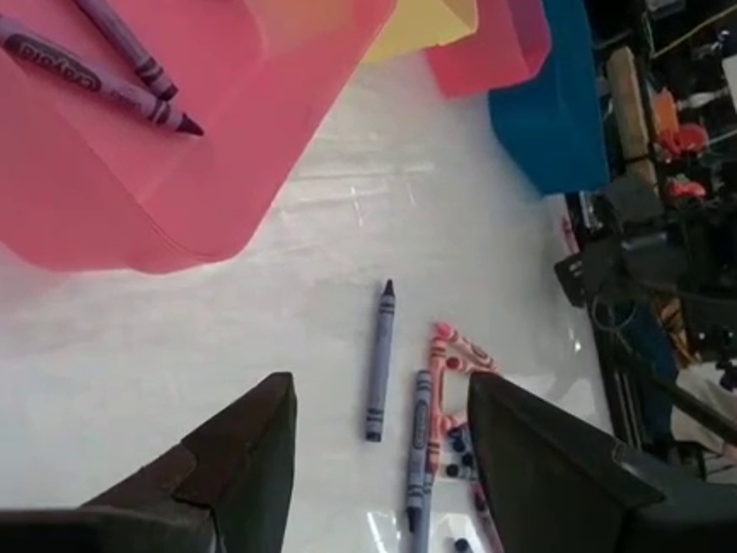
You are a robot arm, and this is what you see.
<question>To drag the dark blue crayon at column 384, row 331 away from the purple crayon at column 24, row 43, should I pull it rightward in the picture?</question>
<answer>yes</answer>
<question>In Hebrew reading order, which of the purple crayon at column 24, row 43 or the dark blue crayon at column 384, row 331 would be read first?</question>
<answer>the dark blue crayon</answer>
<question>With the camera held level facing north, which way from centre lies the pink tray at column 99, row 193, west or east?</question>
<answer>west</answer>
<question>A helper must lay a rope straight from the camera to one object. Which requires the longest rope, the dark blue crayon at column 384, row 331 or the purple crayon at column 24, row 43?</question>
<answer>the dark blue crayon</answer>
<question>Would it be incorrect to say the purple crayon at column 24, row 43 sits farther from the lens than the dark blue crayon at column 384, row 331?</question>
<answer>yes</answer>
